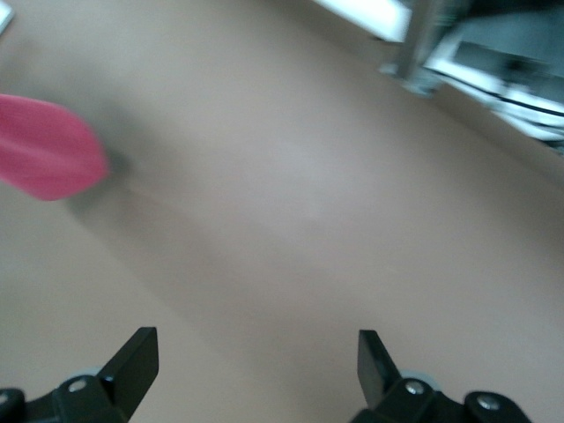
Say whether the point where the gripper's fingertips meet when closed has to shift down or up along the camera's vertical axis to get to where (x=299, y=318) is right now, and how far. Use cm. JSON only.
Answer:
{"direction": "down", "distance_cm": 10.4}

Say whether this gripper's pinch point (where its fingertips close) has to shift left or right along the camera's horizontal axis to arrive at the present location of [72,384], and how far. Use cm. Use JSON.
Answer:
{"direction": "left", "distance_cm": 5.4}

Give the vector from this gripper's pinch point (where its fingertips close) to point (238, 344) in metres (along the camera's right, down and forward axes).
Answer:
(-0.063, 0.150, 0.379)

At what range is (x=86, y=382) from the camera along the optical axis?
10.5 cm

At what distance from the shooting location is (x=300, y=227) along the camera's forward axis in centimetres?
54.7

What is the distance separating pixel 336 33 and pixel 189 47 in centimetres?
27.0

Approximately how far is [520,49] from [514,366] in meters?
0.425

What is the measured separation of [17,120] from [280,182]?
0.392m

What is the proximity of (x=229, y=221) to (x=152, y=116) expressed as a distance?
9.86 inches

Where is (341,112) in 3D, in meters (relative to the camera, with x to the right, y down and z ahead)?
(0.093, -0.164, 0.556)

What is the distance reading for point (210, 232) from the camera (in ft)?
1.890

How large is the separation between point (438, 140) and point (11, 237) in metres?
0.792

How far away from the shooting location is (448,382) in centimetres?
47.8

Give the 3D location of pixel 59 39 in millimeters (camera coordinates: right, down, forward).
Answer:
(-459, -355, 689)

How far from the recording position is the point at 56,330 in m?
0.611

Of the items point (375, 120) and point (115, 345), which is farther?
point (115, 345)

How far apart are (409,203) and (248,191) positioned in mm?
256

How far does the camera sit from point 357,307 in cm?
51.3

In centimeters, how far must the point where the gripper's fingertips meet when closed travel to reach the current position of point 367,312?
38.2

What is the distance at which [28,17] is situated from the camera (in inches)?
28.05

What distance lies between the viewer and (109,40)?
26.16 inches

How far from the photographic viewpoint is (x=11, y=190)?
668 millimetres

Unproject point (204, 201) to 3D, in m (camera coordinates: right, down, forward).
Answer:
(-0.136, -0.020, 0.585)

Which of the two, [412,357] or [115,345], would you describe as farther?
[115,345]

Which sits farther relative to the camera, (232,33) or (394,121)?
(232,33)
